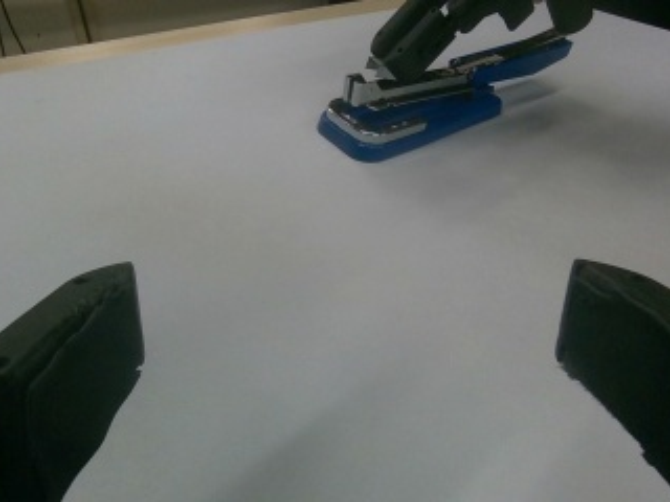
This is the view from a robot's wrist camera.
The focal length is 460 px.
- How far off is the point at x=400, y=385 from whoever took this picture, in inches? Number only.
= 6.7
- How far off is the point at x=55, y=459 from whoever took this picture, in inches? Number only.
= 2.4
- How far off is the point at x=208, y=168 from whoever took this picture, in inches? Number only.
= 10.1
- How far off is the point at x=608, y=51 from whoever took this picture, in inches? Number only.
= 18.0
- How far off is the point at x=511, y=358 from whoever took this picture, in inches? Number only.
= 7.2
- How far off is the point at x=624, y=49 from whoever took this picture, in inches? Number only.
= 18.3
